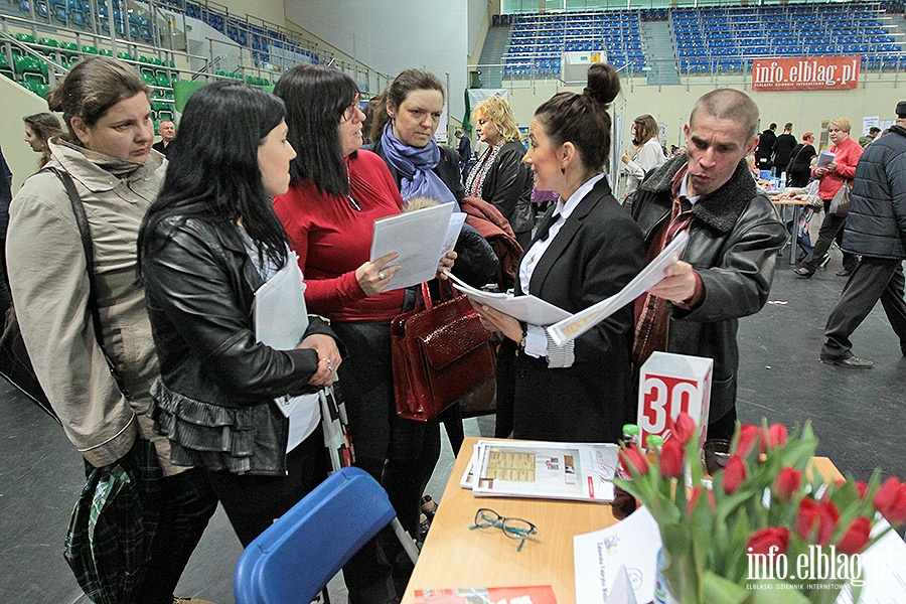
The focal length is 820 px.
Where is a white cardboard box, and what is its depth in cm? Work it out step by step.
Location: (673, 392)
Edges: (641, 441), (700, 356)
Apparent size = √((700 − 641)² + (441 − 356)²) = 103 px
Real size ≈ 17.7 cm
Distance from the camera = focal length × real size / apparent size = 820 × 17.7 / 103 = 140.9 cm
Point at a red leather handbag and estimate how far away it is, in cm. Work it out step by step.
Location: (438, 353)
Edges: (418, 420), (456, 292)
Apparent size = √((456 − 418)² + (420 − 292)²) = 134 px
Real size ≈ 32.2 cm
Distance from the camera = focal length × real size / apparent size = 820 × 32.2 / 134 = 197.0 cm
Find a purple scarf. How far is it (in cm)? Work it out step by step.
Location: (416, 167)
Edges: (384, 127), (445, 202)
Apparent size = √((445 − 384)² + (202 − 127)²) = 97 px
Real size ≈ 27.6 cm
Distance from the camera = focal length × real size / apparent size = 820 × 27.6 / 97 = 233.3 cm
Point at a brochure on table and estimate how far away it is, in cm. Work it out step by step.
Location: (544, 470)
Edges: (467, 470), (614, 470)
Apparent size = 614 − 467 = 147 px
Real size ≈ 27.9 cm
Distance from the camera = focal length × real size / apparent size = 820 × 27.9 / 147 = 155.6 cm
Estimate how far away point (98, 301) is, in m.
1.70
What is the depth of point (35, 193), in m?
1.63
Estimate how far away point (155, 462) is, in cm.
175.2
